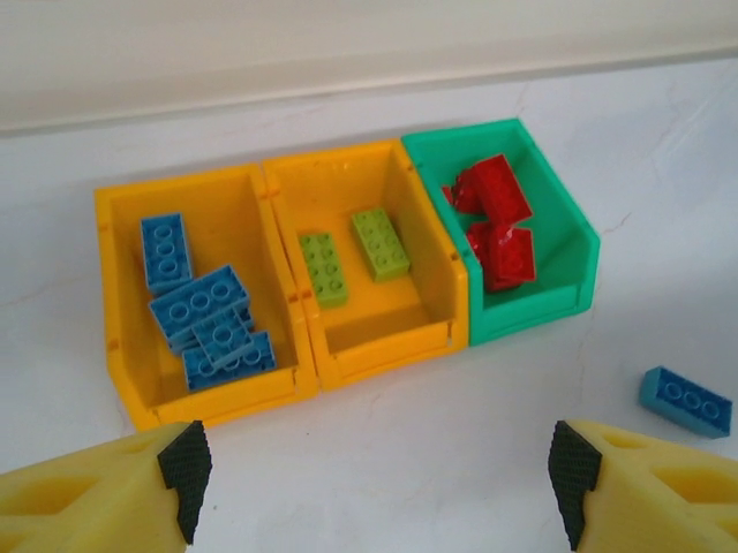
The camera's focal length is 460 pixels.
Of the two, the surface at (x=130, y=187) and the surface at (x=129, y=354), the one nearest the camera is the surface at (x=129, y=354).
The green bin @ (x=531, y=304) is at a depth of 36.6 cm.
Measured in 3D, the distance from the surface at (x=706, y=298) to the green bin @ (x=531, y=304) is 21.8 cm.
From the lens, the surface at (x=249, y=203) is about 37.4 cm away.
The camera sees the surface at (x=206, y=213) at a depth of 37.4 cm.
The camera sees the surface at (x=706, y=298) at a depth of 44.5 cm.
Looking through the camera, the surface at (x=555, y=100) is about 55.8 cm away.
